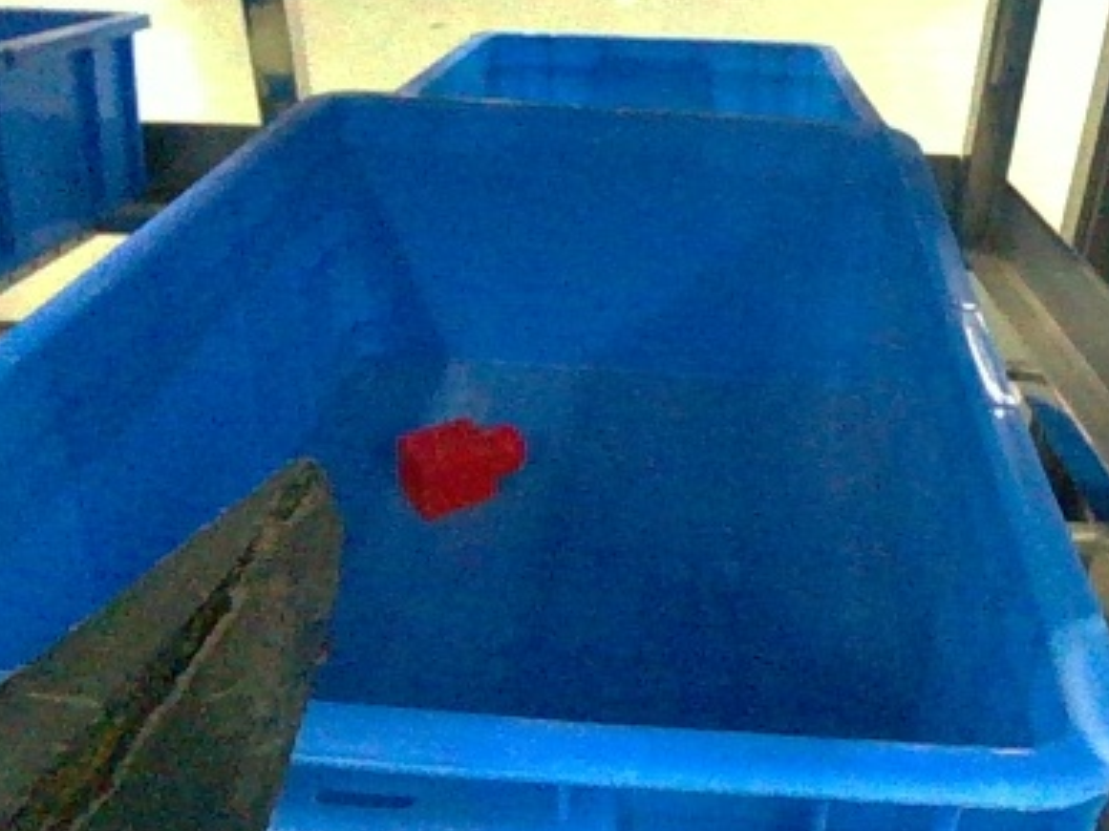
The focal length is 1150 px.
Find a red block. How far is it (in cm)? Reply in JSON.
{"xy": [459, 465], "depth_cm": 56.2}
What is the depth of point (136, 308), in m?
0.43
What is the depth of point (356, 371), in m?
0.66
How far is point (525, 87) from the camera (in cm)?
104.3
